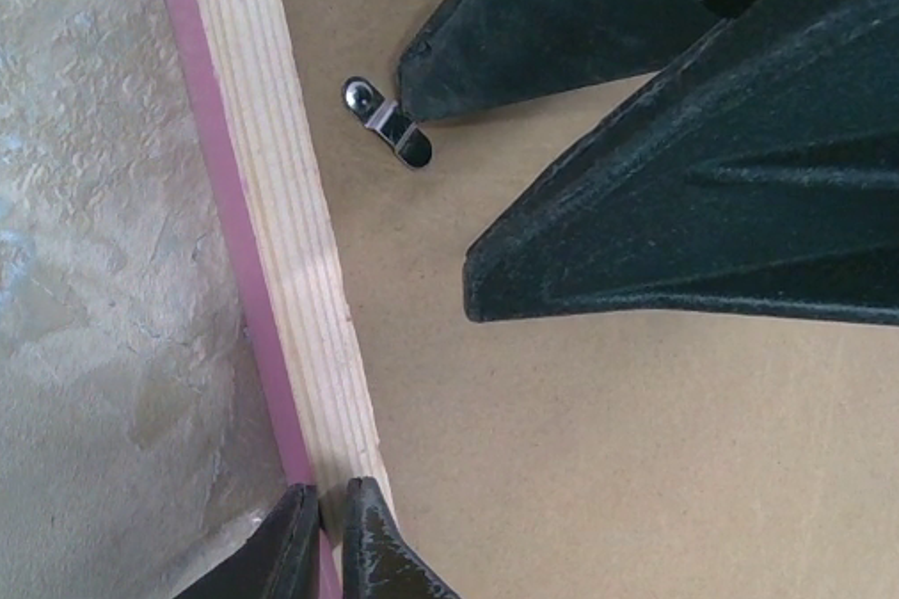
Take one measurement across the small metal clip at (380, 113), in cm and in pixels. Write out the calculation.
Real size: about 2.3 cm
Opposite edges: (347, 80), (427, 161)
Size in pixels = sqrt((427 - 347)^2 + (161 - 80)^2) = 114 px
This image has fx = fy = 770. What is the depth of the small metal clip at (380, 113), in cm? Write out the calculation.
Distance = focal length * real size / size in pixels = 770 * 2.3 / 114 = 15.5 cm
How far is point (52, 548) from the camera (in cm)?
14.6
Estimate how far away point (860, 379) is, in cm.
23.6
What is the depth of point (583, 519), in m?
0.19
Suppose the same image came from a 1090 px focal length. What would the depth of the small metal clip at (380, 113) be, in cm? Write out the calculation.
Distance = focal length * real size / size in pixels = 1090 * 2.3 / 114 = 22.0 cm
